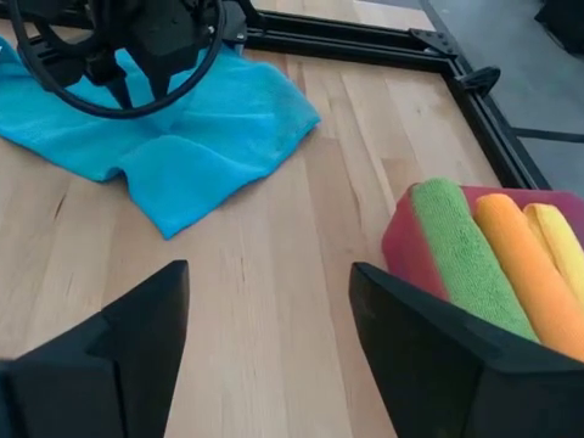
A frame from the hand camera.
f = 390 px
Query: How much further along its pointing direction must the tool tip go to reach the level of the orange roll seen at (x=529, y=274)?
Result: Approx. 179 mm
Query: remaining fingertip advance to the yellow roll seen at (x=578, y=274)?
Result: Approx. 203 mm
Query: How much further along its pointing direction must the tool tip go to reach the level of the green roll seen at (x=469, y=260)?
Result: Approx. 173 mm
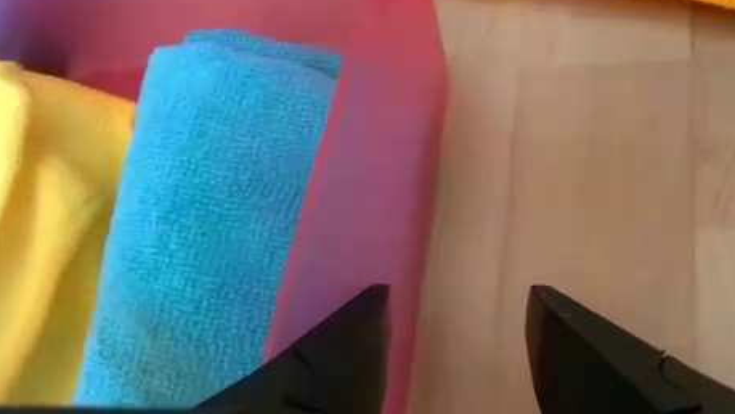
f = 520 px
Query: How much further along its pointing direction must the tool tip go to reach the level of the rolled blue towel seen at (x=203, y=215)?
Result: Approx. 17 mm
